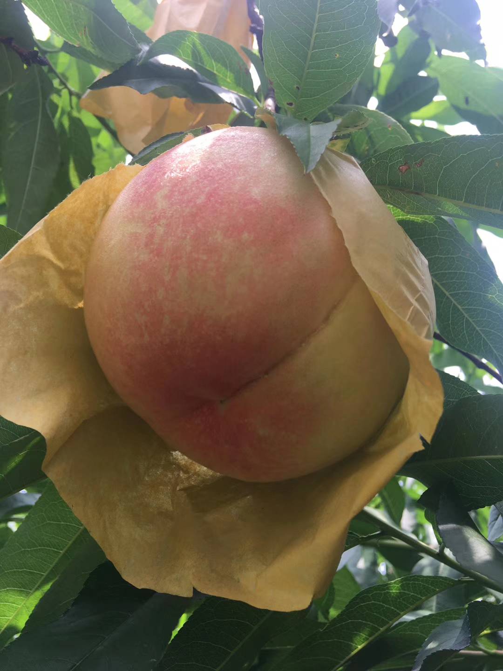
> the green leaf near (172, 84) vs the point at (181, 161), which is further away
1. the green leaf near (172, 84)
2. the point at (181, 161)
1
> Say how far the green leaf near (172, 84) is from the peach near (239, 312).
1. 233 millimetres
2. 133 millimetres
2
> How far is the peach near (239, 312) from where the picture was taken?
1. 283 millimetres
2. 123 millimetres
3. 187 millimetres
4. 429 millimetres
1
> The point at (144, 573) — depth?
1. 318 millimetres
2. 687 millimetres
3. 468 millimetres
1
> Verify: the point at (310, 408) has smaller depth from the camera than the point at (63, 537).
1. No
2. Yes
2
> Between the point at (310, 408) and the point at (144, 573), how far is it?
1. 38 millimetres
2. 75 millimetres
2
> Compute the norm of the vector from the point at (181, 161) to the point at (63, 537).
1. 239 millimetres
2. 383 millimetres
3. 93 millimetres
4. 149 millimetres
4
